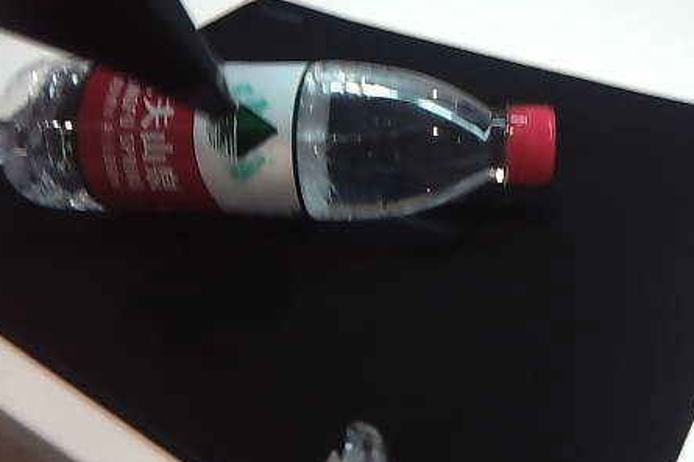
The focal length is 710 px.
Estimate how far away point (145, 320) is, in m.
0.265
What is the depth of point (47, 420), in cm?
23.6
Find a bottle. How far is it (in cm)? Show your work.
Pixel: (326, 141)
Endpoints: (274, 214), (275, 62)
Size in pixels = √((275 − 274)² + (214 − 62)²) = 152 px
Physical size ≈ 6.0 cm
Depth = focal length × physical size / size in pixels = 710 × 6.0 / 152 = 28.0 cm
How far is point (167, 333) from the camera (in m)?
0.259
